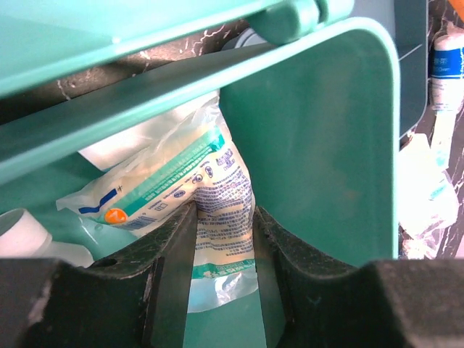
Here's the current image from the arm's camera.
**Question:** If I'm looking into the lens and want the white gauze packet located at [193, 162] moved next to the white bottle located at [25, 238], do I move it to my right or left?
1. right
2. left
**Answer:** 1. right

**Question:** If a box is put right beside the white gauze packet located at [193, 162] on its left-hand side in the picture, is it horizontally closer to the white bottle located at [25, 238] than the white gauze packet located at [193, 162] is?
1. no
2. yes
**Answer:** 2. yes

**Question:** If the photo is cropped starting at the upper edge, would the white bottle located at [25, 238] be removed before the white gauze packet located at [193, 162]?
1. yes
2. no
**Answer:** 2. no

